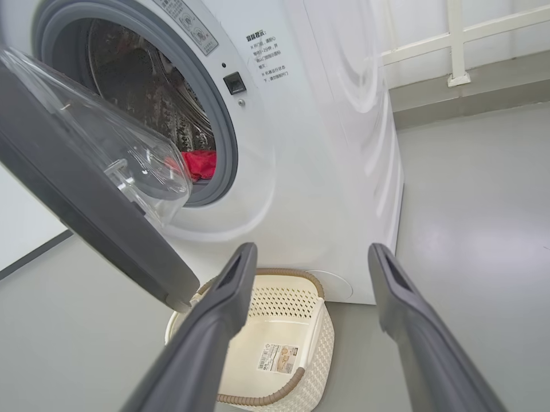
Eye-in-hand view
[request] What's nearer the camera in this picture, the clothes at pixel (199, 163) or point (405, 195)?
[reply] the clothes at pixel (199, 163)
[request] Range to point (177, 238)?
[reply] 611 mm
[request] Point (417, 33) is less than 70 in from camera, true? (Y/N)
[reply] Y
